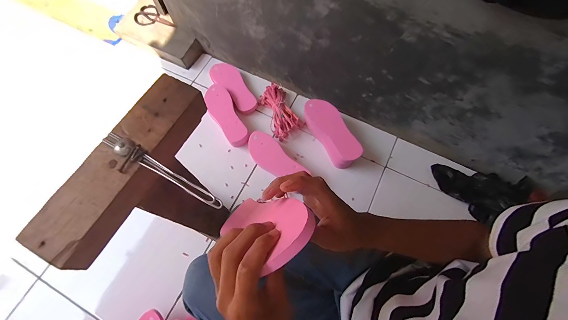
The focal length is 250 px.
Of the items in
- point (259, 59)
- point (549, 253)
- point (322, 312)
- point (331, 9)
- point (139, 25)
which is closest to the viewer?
point (549, 253)

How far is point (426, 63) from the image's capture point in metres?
0.604

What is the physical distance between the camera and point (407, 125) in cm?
80.1

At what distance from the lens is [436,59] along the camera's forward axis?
0.583 metres

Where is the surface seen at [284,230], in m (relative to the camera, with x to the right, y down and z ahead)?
(0.000, 0.068, 0.240)

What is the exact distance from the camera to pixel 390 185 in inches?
32.84

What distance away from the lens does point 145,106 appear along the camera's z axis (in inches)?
10.88

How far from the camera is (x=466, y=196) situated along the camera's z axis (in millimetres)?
748

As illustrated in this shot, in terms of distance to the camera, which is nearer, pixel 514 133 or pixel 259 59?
pixel 514 133

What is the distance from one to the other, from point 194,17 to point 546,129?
1052mm

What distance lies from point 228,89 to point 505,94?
79.5 centimetres

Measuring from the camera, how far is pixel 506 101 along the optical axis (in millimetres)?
579

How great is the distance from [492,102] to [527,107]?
0.204 feet

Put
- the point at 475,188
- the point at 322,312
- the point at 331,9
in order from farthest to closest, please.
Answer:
the point at 475,188, the point at 331,9, the point at 322,312

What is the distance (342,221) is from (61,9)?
68.74 inches

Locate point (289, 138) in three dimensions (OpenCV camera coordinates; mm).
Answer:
(21, -78, 881)

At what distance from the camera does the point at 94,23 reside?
123.0cm

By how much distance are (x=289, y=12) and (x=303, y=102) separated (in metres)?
0.327

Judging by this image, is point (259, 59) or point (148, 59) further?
point (148, 59)

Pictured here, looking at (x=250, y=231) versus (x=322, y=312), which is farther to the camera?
(x=322, y=312)

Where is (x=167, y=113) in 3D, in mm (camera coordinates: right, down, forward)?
(-129, -52, 276)

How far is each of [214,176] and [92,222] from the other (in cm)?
60.6

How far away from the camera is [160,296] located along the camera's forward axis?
77.3cm
